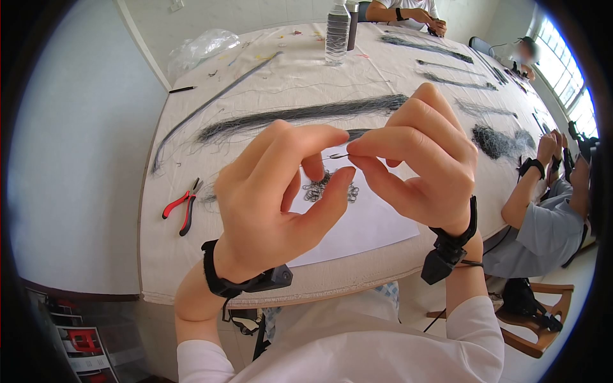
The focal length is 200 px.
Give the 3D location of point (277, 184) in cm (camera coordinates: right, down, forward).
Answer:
(-1.4, -0.4, 9.6)

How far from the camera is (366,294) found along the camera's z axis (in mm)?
418

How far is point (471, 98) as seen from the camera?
1.498 feet

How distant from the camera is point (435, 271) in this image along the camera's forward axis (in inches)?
5.98

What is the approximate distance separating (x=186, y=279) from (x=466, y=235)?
1.097 ft

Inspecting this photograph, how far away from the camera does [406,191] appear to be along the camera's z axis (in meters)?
0.116

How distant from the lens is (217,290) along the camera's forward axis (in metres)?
0.162

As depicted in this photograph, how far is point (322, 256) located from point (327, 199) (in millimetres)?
209

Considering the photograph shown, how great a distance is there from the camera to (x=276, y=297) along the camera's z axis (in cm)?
28.2

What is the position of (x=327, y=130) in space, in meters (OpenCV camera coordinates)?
(0.012, -0.033, 0.102)

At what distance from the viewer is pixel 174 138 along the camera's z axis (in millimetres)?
407

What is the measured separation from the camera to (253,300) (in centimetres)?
28.2

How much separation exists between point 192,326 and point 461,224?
0.353m

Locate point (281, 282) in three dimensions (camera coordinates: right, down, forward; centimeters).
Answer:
(-2.7, 10.0, 19.8)

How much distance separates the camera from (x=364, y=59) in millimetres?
499
